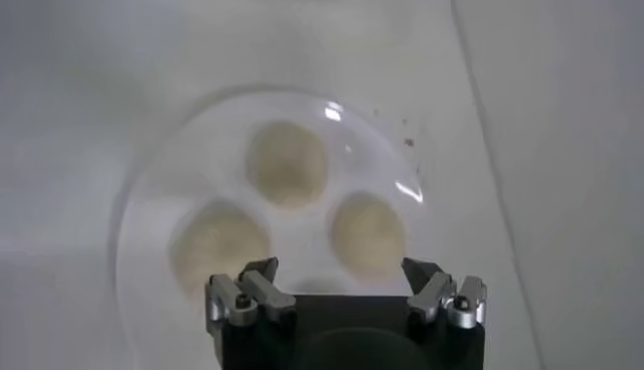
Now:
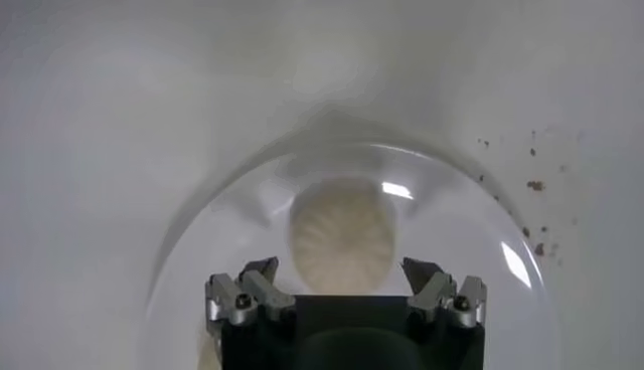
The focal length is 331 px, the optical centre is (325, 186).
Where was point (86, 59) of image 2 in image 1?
out of view
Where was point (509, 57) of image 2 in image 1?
[389, 58]
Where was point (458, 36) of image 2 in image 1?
[357, 39]
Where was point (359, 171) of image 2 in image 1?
[293, 113]
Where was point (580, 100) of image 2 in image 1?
[431, 92]
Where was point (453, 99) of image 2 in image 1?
[355, 78]
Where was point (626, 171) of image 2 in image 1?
[459, 139]
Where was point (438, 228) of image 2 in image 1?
[349, 162]
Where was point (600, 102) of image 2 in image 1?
[442, 95]
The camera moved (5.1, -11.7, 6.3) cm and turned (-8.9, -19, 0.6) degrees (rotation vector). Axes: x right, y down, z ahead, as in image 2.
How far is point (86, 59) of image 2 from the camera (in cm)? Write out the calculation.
In image 1: out of view, so can't triangulate
Depth by eye ≈ 26.1 cm
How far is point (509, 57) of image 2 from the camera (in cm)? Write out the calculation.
In image 1: (389, 58)
Lens distortion: small
Corrected for the turn = (389, 58) rotated by (8.9, 19, -0.6) degrees = (526, -31)
Parallax in y = -31 - 57 = -88 px
Pixels from centre = -31 - 186 = -217 px
Depth = (focal length · move down - pixels from centre · move ahead) / parallax = (331 · (-11.7) - (-217) · 6.3) / (-88) = (-3872.7 - (-1367.1)) / (-88) = -2505.6 / (-88) = 28.5 cm
